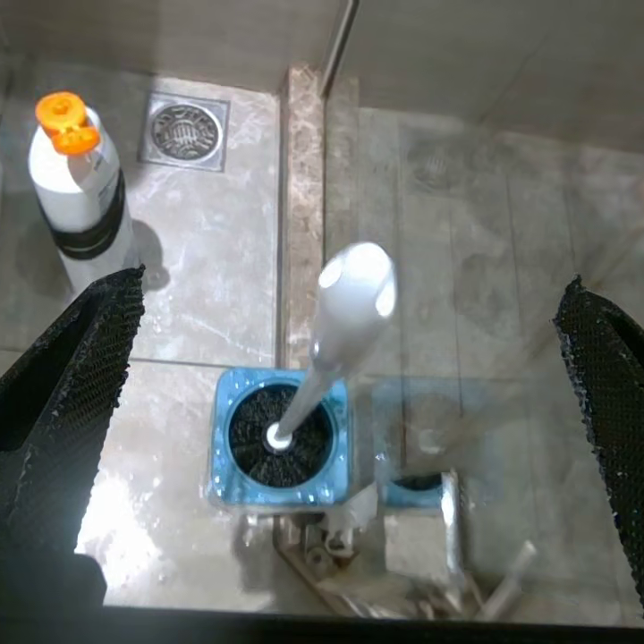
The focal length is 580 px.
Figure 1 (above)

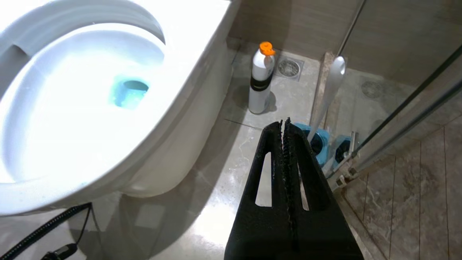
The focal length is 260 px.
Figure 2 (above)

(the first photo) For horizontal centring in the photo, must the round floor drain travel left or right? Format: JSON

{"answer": "right"}

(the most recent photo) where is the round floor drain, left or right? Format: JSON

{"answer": "right"}

